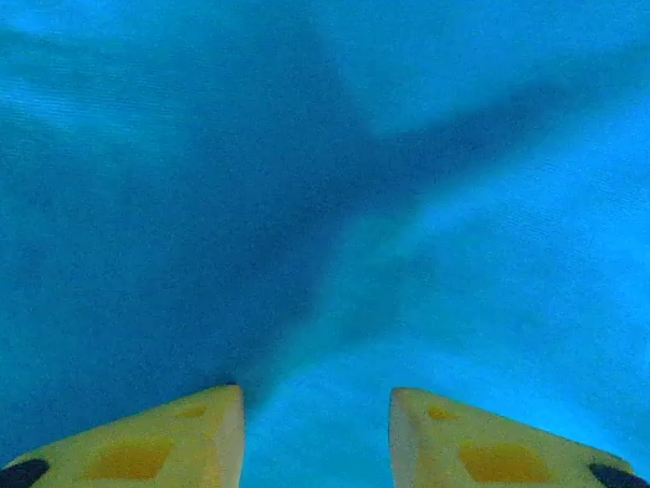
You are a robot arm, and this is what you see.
1. Based on this photo, what's the distance between the blue cloth at (321, 163) and the point at (649, 42) in inches?
3.1
2. depth of the point at (228, 241)
In inches, please.
4.0
3. What distance separates the blue cloth at (321, 163) from the camera in inches?
4.0
4. Judge whether the point at (449, 66) lies more than 2 in away from the camera. Yes or no?
Yes.
5. What's the spatial distance between the point at (593, 227) and the point at (228, 241) in inches?
3.3
6. Does the point at (593, 227) lie farther from the camera than the point at (51, 461)? Yes or no?
Yes.
